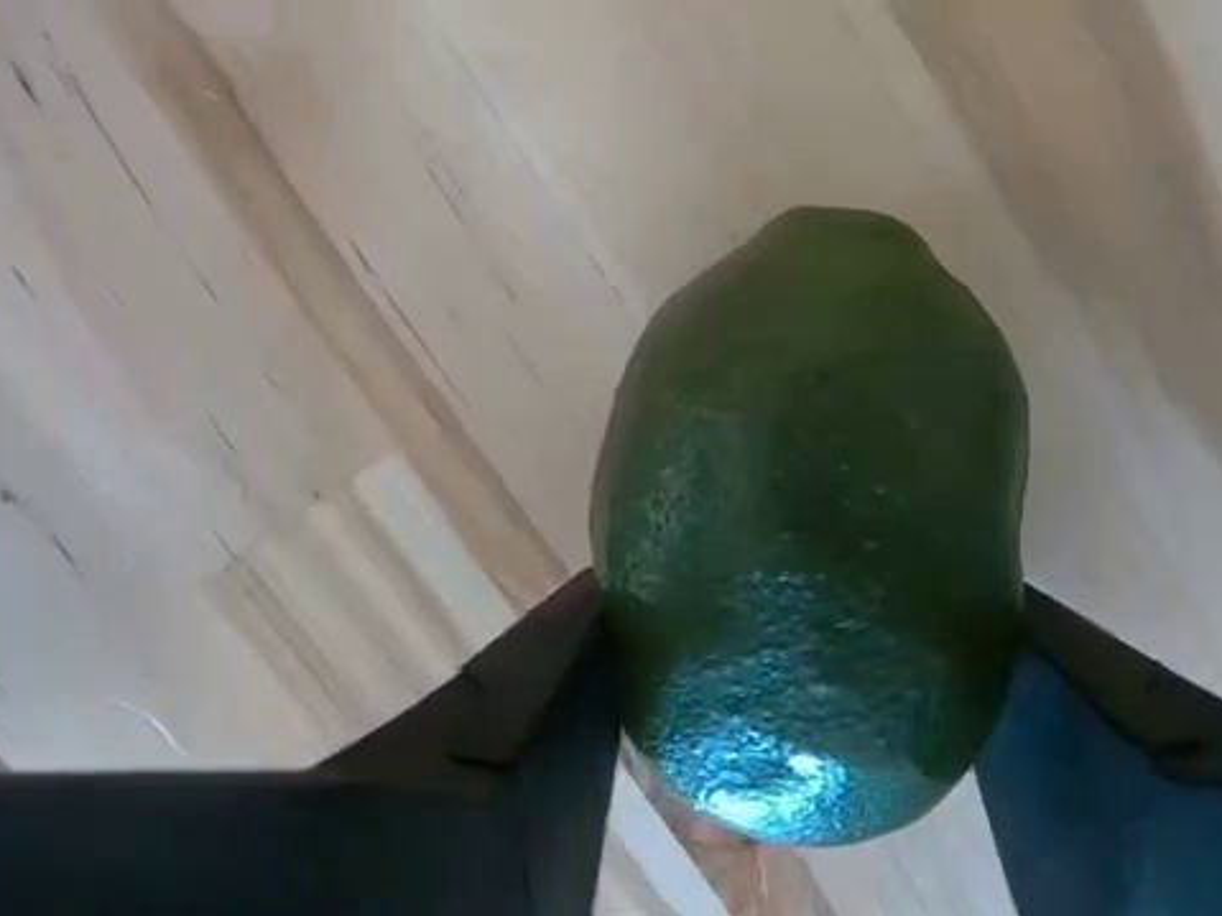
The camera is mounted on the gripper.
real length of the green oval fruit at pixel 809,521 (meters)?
Looks like 0.066 m.
